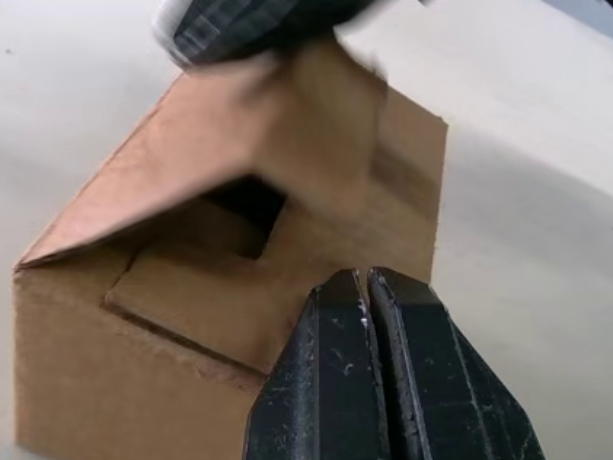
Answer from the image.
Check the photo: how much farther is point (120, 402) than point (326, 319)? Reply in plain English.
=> by 0.031 m
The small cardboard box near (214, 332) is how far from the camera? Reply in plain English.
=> Roughly 0.095 m.
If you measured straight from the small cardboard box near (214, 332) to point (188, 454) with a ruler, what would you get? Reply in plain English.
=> It comes to 0.030 m.
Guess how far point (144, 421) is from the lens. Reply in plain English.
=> About 0.105 m from the camera.
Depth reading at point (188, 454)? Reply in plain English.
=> Estimated at 0.108 m.
